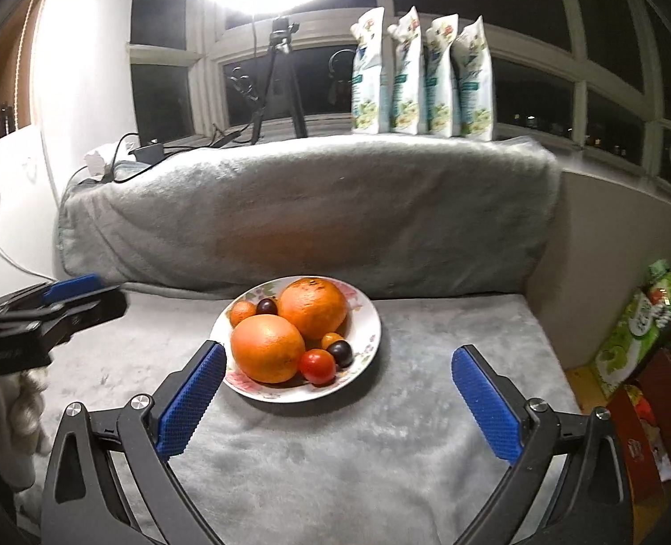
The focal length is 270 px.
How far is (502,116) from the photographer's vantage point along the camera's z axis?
0.82m

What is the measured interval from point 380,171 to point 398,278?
130 millimetres

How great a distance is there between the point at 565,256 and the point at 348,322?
32.9 cm

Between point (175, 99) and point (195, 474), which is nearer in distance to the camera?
point (195, 474)

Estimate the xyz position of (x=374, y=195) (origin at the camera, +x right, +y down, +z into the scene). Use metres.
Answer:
(0.041, -0.080, 0.274)

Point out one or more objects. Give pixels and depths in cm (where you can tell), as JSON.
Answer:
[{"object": "red tomato", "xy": [317, 365], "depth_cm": 21.4}, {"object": "dark plum", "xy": [340, 352], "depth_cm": 23.9}, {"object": "small orange fruit", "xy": [242, 313]}]

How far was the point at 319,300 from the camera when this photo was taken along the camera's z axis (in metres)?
0.26

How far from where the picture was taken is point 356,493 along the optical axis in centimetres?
15.3

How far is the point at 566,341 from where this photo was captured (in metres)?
0.39

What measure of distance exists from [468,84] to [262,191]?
0.38 meters

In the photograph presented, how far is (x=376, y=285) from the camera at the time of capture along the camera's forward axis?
1.096 feet

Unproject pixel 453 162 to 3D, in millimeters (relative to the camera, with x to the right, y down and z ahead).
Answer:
(121, -113, 246)

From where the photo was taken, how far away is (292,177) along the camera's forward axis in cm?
27.0

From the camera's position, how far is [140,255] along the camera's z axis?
0.34 metres

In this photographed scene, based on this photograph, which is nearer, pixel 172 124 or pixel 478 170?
pixel 478 170

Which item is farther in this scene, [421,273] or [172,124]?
[172,124]

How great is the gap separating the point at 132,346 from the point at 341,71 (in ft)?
3.42

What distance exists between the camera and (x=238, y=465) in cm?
17.5
